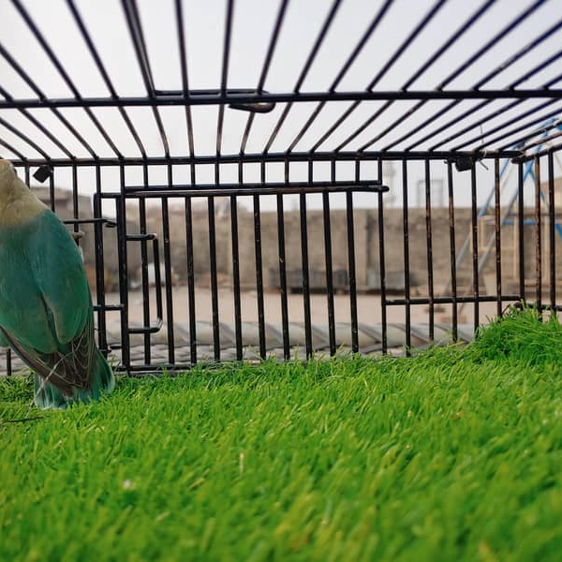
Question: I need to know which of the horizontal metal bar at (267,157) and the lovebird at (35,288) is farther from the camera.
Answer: The horizontal metal bar is the more distant one.

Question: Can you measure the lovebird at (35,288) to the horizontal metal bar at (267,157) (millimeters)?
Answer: Straight line: 195 mm.

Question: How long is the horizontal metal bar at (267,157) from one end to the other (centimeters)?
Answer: Approximately 36.4 cm.

